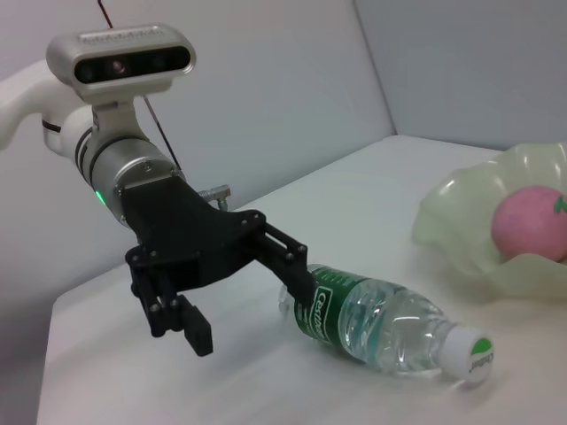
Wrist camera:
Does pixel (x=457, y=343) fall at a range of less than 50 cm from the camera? yes
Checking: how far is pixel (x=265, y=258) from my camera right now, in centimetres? It's roughly 33.1 cm from the lens.
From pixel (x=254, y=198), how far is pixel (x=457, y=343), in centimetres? My estimate is 58.9 cm.
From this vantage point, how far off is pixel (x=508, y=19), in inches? 22.6 in from the camera.
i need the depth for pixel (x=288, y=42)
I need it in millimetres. Depth: 829 mm.
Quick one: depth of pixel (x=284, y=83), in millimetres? Looks like 844 mm.
